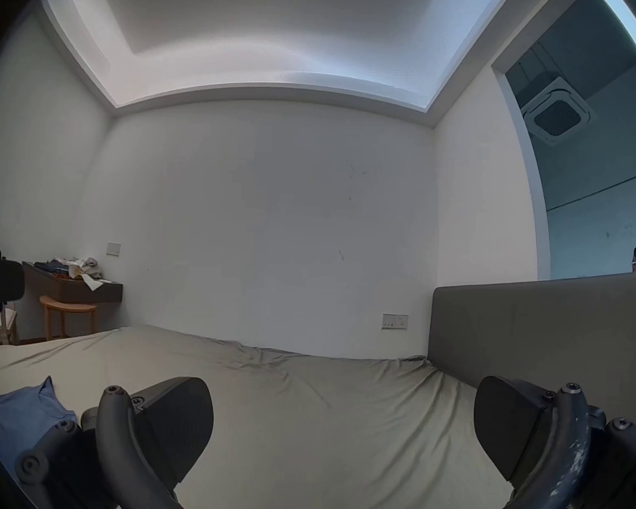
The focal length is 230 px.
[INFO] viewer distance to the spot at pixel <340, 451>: 0.44 meters
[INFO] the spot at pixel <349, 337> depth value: 1.37 meters
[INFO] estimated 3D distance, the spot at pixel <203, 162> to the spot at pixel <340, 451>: 1.84 meters
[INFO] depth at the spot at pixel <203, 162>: 1.53 meters
